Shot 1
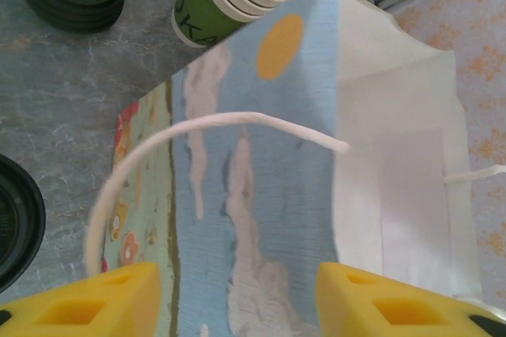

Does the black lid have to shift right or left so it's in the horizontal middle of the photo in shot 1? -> right
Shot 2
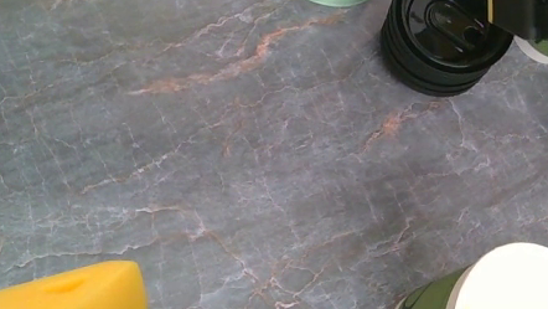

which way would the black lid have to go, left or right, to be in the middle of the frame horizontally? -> left
